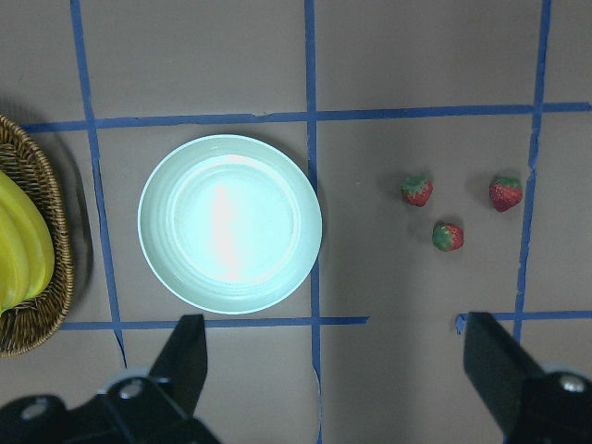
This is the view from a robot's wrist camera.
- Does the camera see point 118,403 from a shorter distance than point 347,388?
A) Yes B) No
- A)
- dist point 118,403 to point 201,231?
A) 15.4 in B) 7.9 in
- A)
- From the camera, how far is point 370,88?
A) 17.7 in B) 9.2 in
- A)
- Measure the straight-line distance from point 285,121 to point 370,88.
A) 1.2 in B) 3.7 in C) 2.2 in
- B)
